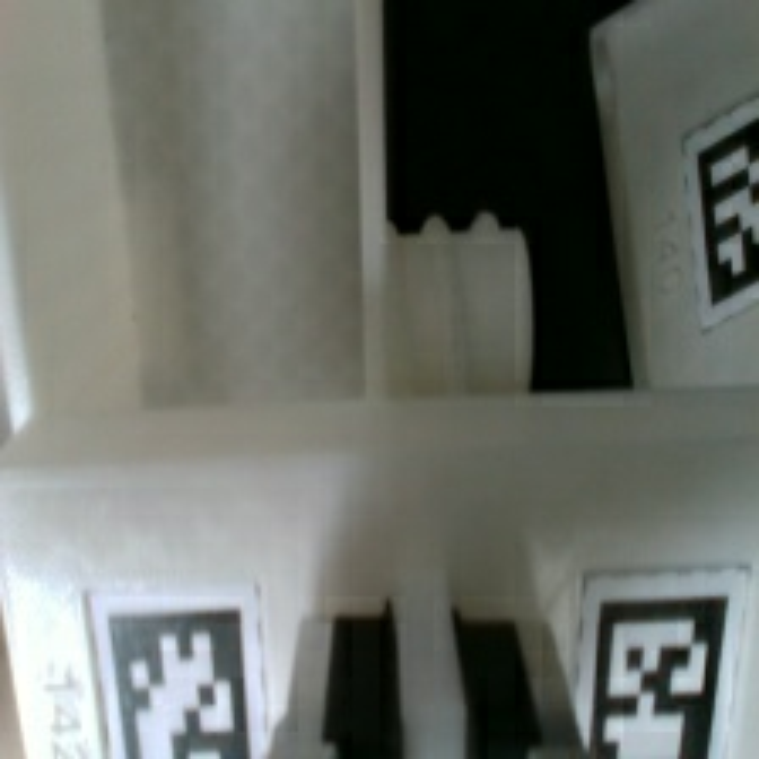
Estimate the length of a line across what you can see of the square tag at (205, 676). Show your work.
Real size ~ 2.3 cm
Edges: (104, 679), (263, 675)
Apparent size = sqrt((263 - 104)**2 + (679 - 675)**2) = 159 px
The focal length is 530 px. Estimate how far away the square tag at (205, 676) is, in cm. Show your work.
Depth = focal length * real size / apparent size = 530 * 2.3 / 159 = 7.7 cm
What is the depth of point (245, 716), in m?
0.079
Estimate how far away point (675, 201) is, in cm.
11.5
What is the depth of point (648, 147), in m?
0.113
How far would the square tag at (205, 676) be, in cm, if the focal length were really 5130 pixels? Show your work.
Depth = focal length * real size / apparent size = 5130 * 2.3 / 159 = 74.2 cm
